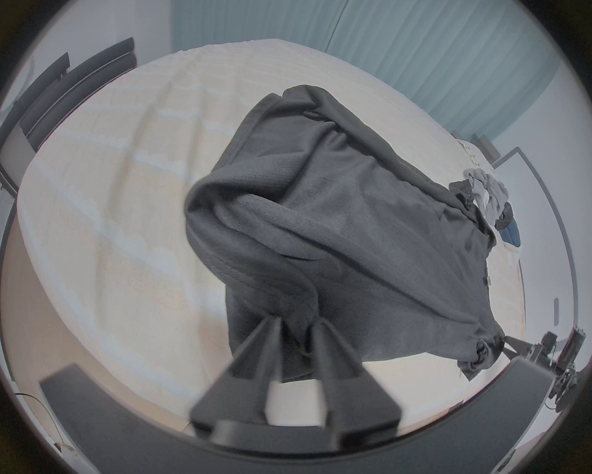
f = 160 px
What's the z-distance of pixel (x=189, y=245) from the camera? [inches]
3.9 inches

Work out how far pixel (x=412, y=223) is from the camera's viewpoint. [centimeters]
16.4 centimeters

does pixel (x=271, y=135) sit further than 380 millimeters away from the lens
No

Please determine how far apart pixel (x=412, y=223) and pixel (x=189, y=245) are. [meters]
0.224 meters

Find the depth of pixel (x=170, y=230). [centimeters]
9.8 centimeters

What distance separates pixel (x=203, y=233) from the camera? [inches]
3.7 inches

